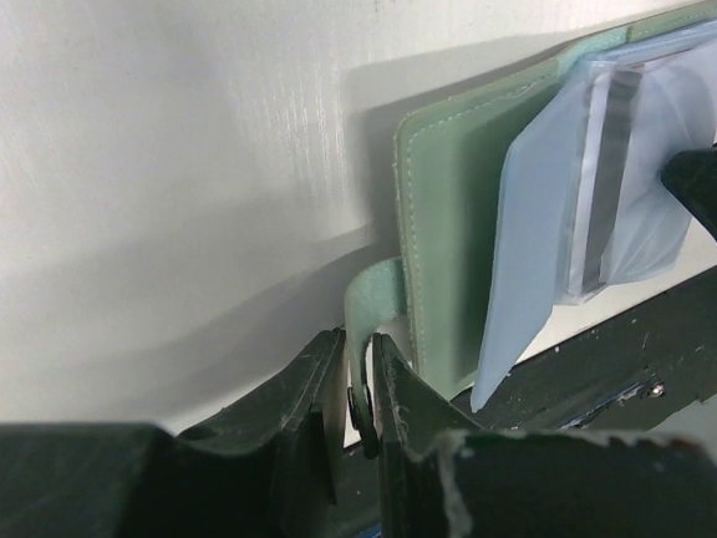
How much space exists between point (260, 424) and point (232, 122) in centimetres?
7.0

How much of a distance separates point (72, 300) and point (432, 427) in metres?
0.09

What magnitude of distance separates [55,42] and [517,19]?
11.3cm

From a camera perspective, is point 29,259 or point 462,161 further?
point 462,161

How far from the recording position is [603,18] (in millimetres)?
150

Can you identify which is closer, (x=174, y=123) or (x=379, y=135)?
(x=174, y=123)

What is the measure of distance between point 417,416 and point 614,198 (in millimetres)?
136

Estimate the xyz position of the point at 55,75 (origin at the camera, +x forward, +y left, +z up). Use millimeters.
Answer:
(95, 58, 37)

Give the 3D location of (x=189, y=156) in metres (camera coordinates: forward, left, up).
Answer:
(0.113, 0.039, 0.026)

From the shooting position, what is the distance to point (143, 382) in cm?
13.4

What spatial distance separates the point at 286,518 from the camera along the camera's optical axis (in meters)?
0.07

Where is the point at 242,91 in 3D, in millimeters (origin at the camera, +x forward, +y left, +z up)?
(112, 26, 40)

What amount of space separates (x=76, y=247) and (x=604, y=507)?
0.377 feet

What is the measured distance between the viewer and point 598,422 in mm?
282

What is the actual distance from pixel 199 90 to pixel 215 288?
0.164 feet

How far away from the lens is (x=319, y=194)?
13.3 cm

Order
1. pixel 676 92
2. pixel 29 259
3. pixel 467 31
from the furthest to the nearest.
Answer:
pixel 676 92 → pixel 467 31 → pixel 29 259

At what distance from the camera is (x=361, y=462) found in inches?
7.80

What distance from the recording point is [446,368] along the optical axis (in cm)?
16.1

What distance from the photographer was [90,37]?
9.5 centimetres

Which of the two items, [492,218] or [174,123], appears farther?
[492,218]

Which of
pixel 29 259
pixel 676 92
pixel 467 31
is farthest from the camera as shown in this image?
pixel 676 92

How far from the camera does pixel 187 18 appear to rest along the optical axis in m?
0.10
